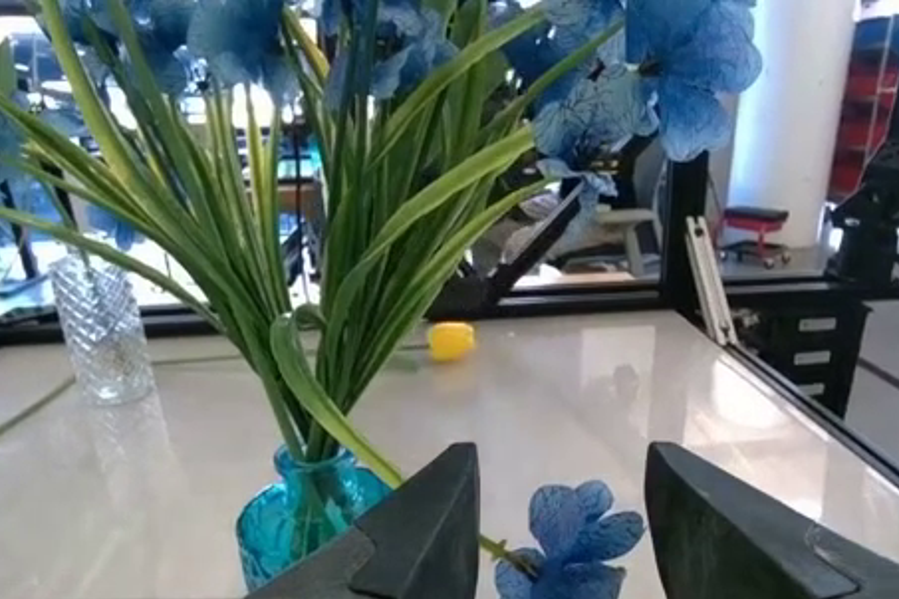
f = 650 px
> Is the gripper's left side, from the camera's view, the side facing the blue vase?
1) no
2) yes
2
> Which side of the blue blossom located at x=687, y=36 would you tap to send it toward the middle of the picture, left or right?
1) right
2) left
1
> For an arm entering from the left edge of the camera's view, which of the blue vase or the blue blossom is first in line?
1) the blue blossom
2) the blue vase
2
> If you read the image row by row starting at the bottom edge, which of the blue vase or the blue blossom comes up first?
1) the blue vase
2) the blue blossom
1
